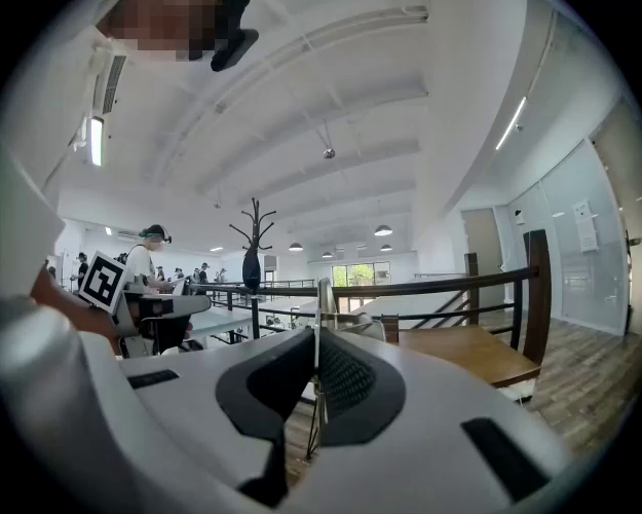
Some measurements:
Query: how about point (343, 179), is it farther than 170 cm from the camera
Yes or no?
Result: Yes.
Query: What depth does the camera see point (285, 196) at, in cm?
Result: Approximately 485.2 cm.
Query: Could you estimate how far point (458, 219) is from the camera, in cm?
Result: Approximately 290.6 cm.
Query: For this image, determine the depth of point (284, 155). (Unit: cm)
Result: Approximately 314.0 cm.
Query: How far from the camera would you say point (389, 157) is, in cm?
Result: Approximately 305.7 cm.
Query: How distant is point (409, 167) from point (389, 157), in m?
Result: Approximately 0.844 m.
